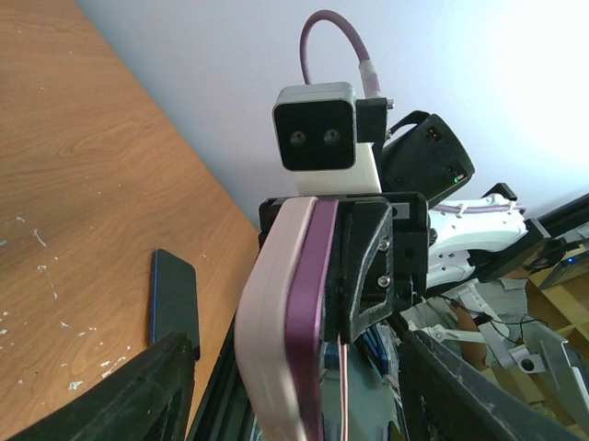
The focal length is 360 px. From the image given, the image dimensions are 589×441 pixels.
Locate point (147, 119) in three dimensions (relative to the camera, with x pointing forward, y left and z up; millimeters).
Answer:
(650, 261, 185)

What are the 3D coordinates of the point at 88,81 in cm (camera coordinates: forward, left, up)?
(55.8, 31.7, 22.0)

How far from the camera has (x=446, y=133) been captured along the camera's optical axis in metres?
0.26

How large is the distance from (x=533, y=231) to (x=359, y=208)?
0.36 m

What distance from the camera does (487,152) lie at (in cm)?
72.1

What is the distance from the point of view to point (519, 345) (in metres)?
0.80

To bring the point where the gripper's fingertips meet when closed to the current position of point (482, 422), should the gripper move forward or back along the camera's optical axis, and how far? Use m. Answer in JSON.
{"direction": "back", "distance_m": 0.041}

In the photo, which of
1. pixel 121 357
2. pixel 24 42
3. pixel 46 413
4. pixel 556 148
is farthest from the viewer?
pixel 556 148

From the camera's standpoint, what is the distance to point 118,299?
1.273 feet

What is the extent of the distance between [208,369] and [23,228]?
25.7 centimetres

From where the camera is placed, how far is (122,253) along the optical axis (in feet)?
1.41

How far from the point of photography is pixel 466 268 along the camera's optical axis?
48.7cm

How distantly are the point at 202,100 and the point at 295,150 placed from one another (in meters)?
0.61

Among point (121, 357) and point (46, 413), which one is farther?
point (121, 357)

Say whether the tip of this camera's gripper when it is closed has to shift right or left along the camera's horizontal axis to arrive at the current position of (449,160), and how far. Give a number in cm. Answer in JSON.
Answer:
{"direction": "right", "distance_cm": 11.2}

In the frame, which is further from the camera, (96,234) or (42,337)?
(96,234)

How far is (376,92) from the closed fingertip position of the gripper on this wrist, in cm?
15.8

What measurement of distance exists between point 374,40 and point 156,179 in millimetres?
465

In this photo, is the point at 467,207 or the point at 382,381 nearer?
the point at 467,207

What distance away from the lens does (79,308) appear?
34.4 cm

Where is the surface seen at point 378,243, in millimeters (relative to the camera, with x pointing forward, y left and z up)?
(176, -43, -11)

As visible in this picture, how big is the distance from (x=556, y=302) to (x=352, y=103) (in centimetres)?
419.5

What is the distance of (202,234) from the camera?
23.66 inches

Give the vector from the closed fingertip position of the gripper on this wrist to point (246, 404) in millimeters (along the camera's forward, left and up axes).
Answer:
(371, 60, -204)

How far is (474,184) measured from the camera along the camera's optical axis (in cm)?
74.0

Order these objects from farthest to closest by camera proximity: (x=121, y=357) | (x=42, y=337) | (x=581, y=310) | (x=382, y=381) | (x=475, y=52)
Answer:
(x=581, y=310)
(x=382, y=381)
(x=475, y=52)
(x=121, y=357)
(x=42, y=337)

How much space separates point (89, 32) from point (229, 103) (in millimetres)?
272
